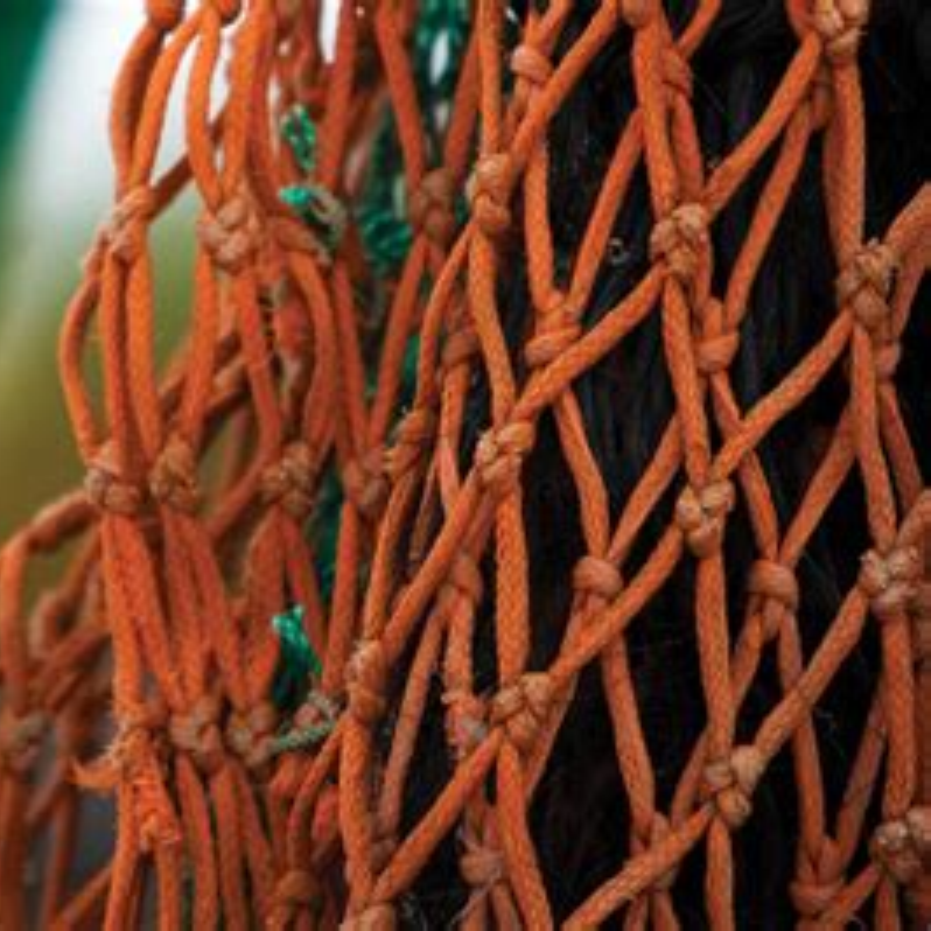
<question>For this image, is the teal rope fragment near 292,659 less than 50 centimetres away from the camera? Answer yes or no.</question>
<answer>No</answer>
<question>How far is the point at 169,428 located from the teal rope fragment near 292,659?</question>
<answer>It's about 7 centimetres.</answer>
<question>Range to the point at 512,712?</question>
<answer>Roughly 85 centimetres.</answer>
